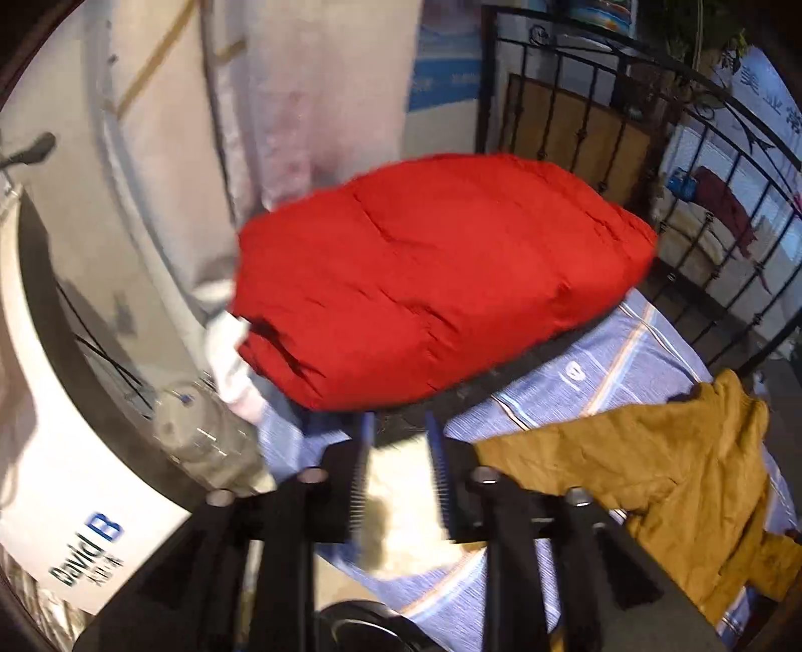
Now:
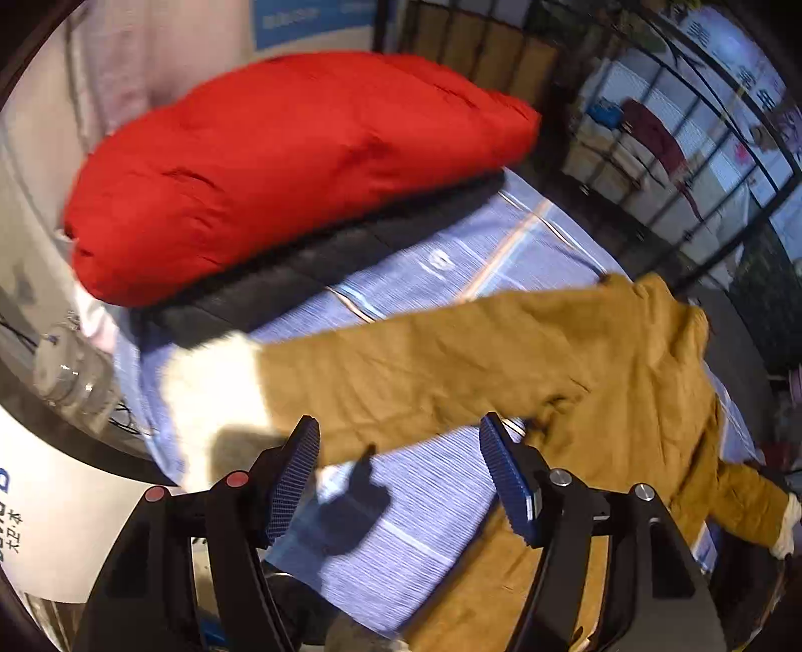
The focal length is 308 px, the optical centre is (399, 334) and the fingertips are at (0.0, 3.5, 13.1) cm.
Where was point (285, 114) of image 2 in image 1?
[493, 250]
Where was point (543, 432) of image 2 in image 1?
[641, 516]
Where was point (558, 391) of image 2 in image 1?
[659, 487]
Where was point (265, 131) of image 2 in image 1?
[486, 272]
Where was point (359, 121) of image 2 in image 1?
[552, 268]
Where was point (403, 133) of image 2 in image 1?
[580, 278]
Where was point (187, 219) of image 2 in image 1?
[422, 352]
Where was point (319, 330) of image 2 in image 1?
[485, 434]
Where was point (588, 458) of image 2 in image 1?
[669, 535]
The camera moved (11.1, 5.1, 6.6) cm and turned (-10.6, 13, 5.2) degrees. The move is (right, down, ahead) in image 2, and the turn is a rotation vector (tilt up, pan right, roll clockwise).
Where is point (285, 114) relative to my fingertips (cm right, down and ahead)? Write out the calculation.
In image 1: (493, 250)
Lens distortion: too large to triangulate
Depth by eye ≈ 18.8 cm
Right of the camera ≈ -9.1 cm
Down from the camera ≈ -17.8 cm
From the fingertips = (right, down, depth) - fingertips = (-9.1, -17.8, 18.8) - (0.0, 3.5, 13.1) = (-9.1, -21.3, 5.7) cm
Between the fingers? no
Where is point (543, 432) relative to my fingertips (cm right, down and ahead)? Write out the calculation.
In image 1: (641, 516)
Lens distortion: too large to triangulate
Depth by eye ≈ 27.6 cm
Right of the camera ≈ 14.6 cm
Down from the camera ≈ 9.9 cm
From the fingertips = (right, down, depth) - fingertips = (14.6, 9.9, 27.6) - (0.0, 3.5, 13.1) = (14.6, 6.4, 14.5) cm
Between the fingers? no
